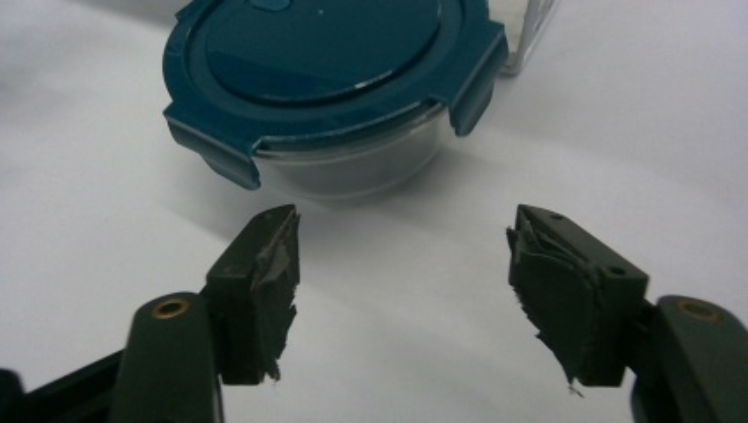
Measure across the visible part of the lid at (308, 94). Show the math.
True size ≈ 13.7 cm
Edge pixels: (172, 94), (489, 94)
Size in the image = 489 - 172 = 317 px
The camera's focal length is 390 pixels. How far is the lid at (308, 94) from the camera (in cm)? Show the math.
Distance = focal length * true size / size in the image = 390 * 13.7 / 317 = 16.9 cm
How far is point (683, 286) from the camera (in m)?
0.16
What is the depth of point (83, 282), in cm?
20.4
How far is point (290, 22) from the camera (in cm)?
17.8
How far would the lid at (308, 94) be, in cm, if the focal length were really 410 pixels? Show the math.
Distance = focal length * true size / size in the image = 410 * 13.7 / 317 = 17.7 cm
